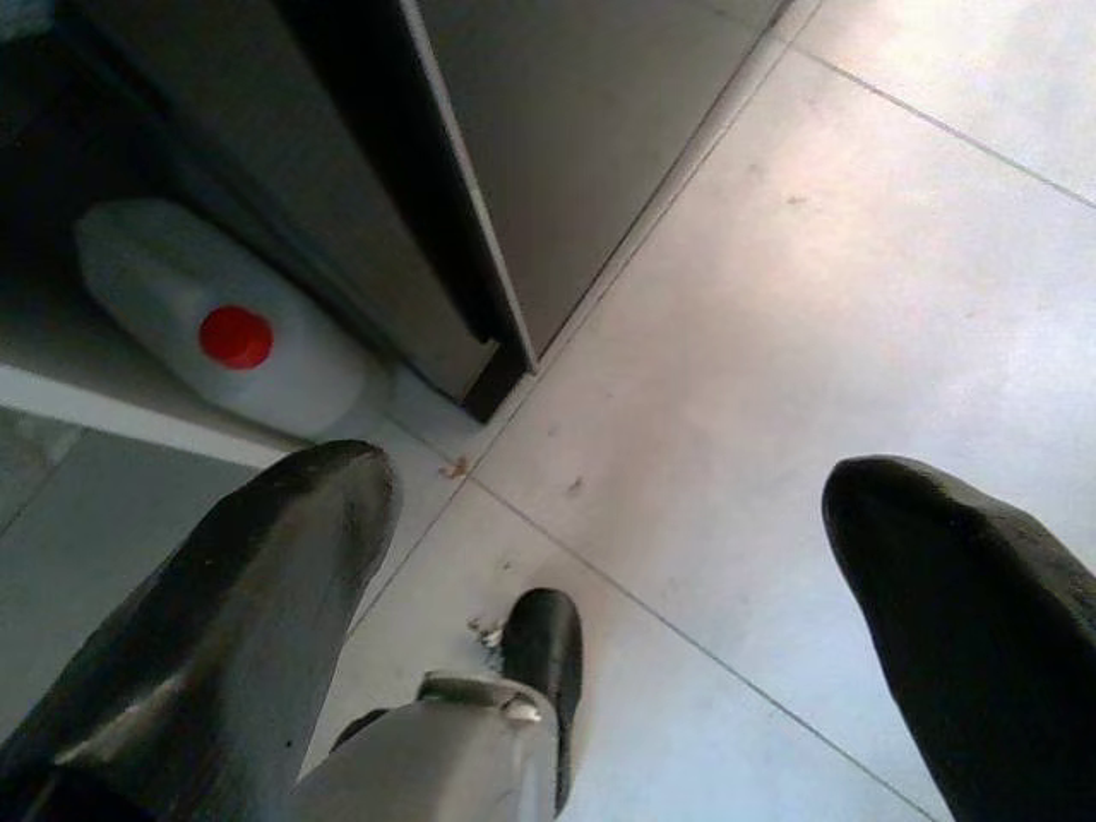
Planning a pinch grasp: is the red cap narrower than the 10 centimeters finger gap?
[a] No
[b] Yes
[b] Yes

